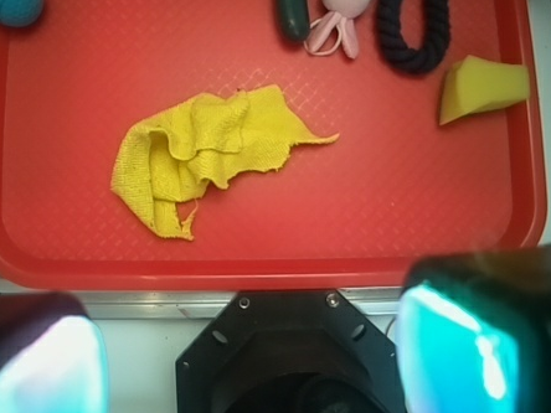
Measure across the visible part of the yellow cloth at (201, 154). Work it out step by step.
True size ≈ 12.0 cm
Edges: (128, 205), (284, 99)
Size in the image = √((284 - 128)² + (205 - 99)²) = 189 px
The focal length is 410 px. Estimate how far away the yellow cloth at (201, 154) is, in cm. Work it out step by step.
Distance from the camera = focal length × true size / size in the image = 410 × 12.0 / 189 = 26.0 cm
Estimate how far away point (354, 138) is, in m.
0.280
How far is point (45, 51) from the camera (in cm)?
27.7
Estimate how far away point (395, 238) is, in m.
0.276
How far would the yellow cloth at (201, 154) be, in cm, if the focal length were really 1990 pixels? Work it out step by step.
Distance from the camera = focal length × true size / size in the image = 1990 × 12.0 / 189 = 126.3 cm
